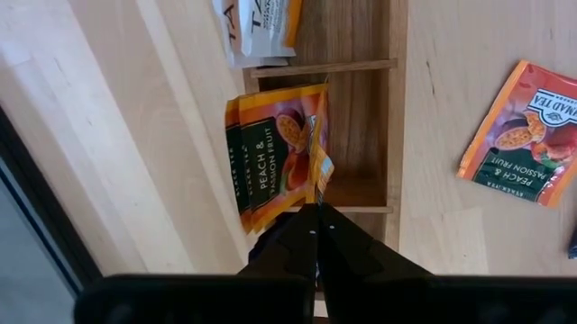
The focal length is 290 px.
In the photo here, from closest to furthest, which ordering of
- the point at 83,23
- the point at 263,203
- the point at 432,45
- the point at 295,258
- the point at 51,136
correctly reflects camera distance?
the point at 295,258 < the point at 263,203 < the point at 432,45 < the point at 83,23 < the point at 51,136

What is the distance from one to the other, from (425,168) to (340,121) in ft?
0.219

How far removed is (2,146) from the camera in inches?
8.94

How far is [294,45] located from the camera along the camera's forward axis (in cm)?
17.2

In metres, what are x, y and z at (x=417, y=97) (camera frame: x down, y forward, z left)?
(-0.042, 0.182, -0.079)

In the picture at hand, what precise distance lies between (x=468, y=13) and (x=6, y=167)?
0.341m

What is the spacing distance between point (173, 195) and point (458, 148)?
0.695ft

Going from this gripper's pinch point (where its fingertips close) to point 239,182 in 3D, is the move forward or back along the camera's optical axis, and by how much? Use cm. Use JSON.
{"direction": "forward", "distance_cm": 2.6}

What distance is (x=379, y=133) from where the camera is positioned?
0.623 ft

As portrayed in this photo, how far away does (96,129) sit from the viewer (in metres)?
0.224

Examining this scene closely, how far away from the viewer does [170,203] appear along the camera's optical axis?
0.780 ft

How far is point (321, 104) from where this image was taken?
16.9cm

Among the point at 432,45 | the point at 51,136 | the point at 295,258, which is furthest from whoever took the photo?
the point at 51,136

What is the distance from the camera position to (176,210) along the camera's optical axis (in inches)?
9.41

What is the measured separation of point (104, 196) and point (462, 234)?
28.4cm

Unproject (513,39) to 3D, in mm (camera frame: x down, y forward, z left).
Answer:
(-71, 164, -126)

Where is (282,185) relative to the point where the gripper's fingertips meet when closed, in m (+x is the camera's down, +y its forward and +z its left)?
(-0.008, 0.047, 0.015)

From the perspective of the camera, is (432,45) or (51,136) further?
(51,136)

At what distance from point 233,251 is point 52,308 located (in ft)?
0.654

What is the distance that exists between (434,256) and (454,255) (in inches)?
0.57

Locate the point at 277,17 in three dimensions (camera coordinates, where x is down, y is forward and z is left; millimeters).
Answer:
(-66, 131, 6)

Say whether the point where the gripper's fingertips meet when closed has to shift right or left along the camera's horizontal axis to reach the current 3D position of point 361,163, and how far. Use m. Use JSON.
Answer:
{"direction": "right", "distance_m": 0.038}

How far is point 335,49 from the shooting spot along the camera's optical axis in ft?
0.579

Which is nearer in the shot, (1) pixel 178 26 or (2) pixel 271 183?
(2) pixel 271 183

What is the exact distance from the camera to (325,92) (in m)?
0.174

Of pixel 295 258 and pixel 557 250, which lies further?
pixel 557 250

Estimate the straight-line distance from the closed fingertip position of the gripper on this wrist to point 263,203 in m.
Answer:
0.045
